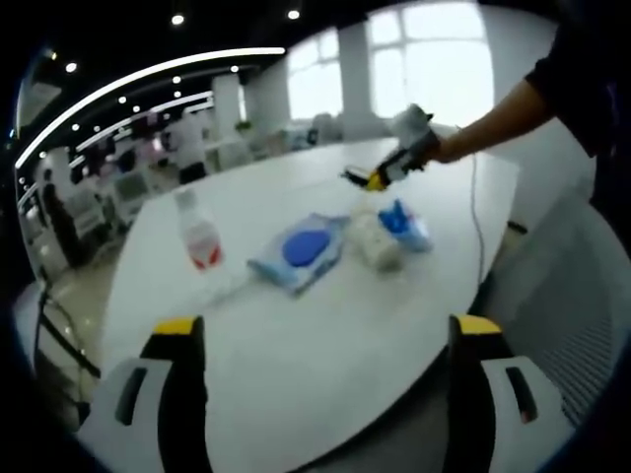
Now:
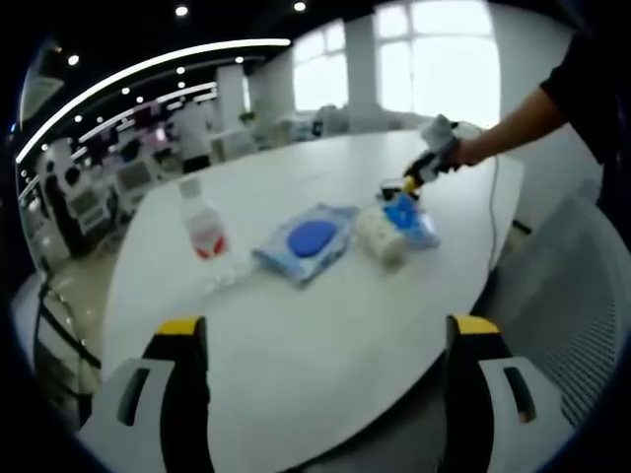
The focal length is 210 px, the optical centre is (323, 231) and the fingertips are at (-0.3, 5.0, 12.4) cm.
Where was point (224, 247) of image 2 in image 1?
[220, 258]
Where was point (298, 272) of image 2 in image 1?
[293, 281]
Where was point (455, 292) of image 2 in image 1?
[449, 295]
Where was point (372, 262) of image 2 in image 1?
[366, 269]
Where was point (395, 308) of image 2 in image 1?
[391, 314]
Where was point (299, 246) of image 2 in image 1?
[293, 256]
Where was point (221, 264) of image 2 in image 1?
[217, 274]
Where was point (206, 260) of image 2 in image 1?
[202, 270]
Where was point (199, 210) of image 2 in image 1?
[195, 221]
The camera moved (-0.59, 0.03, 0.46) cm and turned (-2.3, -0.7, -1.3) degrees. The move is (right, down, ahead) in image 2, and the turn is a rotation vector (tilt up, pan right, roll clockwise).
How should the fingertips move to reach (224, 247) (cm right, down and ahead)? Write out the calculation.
Match in image 1: (220, 258)
Lens distortion: small
With the camera's turn undone = (220, 258) rotated by (2.3, 0.7, 1.3) degrees = (223, 247)
Parallax in x = 223 − 224 = -1 px, too small to triangulate
Depth ≈ 27.2 cm
Right of the camera ≈ -13.9 cm
Down from the camera ≈ 2.3 cm
Offset = (right, down, depth) − fingertips = (-13.9, 2.3, 27.2) − (-0.3, 5.0, 12.4) = (-13.6, -2.7, 14.8) cm
Between the fingers? no
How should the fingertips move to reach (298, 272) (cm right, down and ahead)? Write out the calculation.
Match in image 1: (293, 281)
Lens distortion: small
With the camera's turn undone = (293, 281) rotated by (2.3, 0.7, 1.3) degrees = (295, 271)
Parallax in x = 295 − 298 = -3 px, too small to triangulate
Depth ≈ 31.0 cm
Right of the camera = (x − centre x) × depth ÷ focal length = (298 − 323) × 31.0 ÷ 210 = -3.7 cm
Down from the camera = (y − centre y) × depth ÷ focal length = (272 − 231) × 31.0 ÷ 210 = 6.1 cm
Offset = (right, down, depth) − fingertips = (-3.7, 6.1, 31.0) − (-0.3, 5.0, 12.4) = (-3.4, 1.1, 18.6) cm
Between the fingers? no
